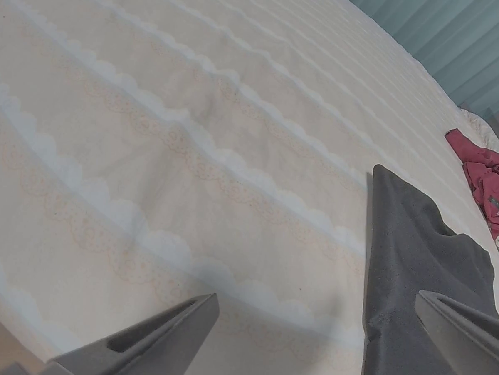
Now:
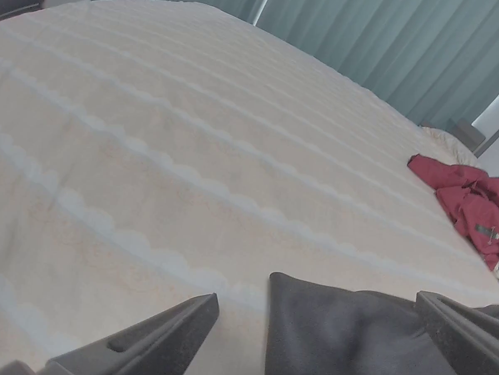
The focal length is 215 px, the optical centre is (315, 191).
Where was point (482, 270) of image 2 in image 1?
[487, 235]
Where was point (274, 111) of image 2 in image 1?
[355, 66]
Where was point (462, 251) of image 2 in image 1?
[475, 212]
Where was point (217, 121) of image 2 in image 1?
[323, 65]
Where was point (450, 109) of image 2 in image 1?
[491, 99]
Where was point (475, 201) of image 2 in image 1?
[493, 177]
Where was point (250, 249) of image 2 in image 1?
[357, 152]
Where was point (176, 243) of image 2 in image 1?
[319, 136]
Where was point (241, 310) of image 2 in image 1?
[355, 182]
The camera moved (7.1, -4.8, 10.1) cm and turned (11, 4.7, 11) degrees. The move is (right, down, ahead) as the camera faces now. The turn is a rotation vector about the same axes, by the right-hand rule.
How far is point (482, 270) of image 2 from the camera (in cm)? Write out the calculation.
Match in image 1: (487, 235)
Lens distortion: too large to triangulate
Depth ≈ 34.9 cm
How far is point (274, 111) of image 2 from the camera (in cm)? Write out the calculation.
Match in image 1: (355, 66)
Lens distortion: too large to triangulate
Depth ≈ 33.0 cm
